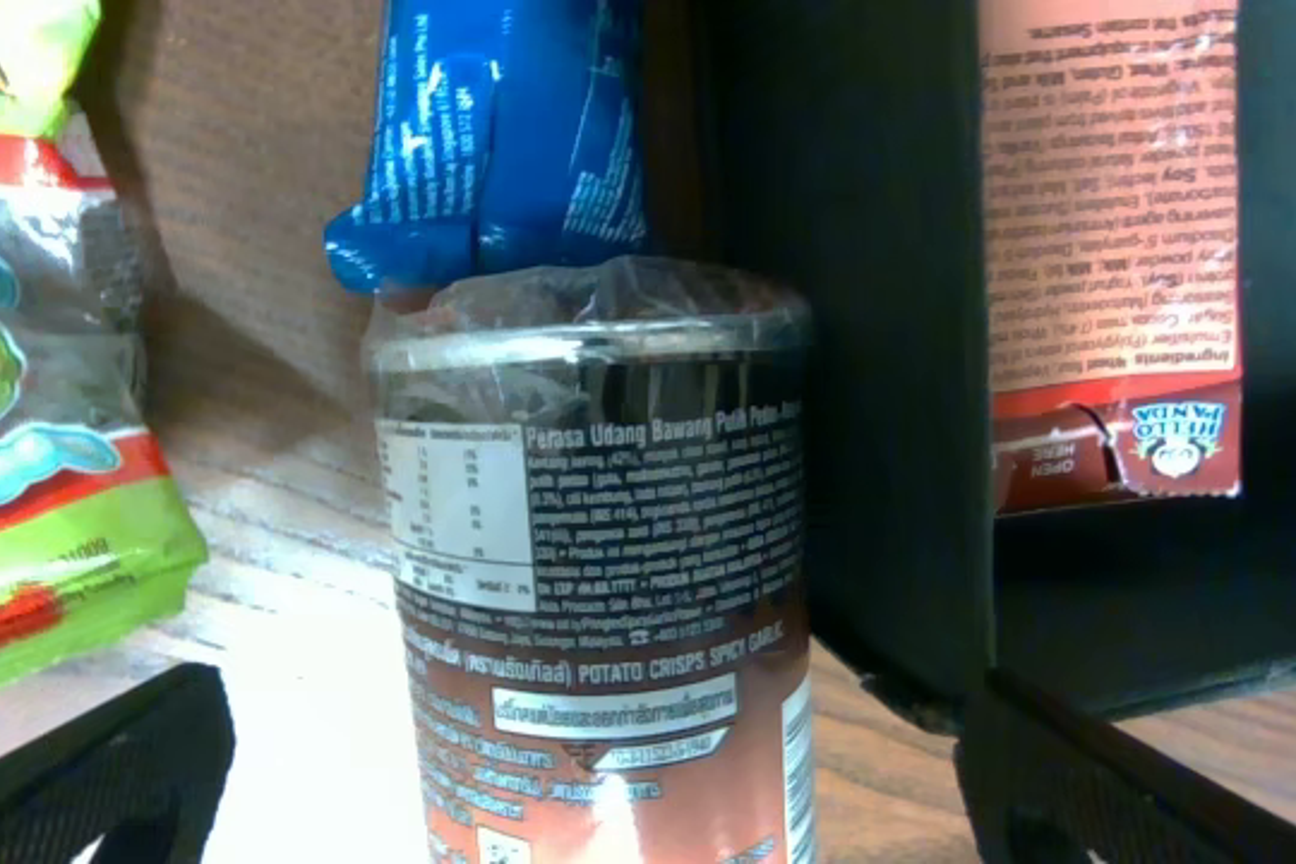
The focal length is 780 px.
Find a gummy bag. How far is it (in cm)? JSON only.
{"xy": [8, 541], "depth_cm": 10.3}
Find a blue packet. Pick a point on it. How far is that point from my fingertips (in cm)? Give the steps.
Where the fingertips would meet: at (578, 709), depth ≈ 9.5 cm
Blue packet: at (502, 190), depth ≈ 12.9 cm
Forward = object depth − fingertip depth = 12.9 − 9.5 = 3.4 cm
Right of the fingertips ≈ -1.3 cm
Down from the fingertips ≈ -7.4 cm
Distance = √(forward² + right² + down²) = √(3.4² + (-1.3)² + (-7.4)²) = 8.2 cm
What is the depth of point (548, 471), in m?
0.094
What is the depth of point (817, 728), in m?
0.180
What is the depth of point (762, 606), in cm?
10.3
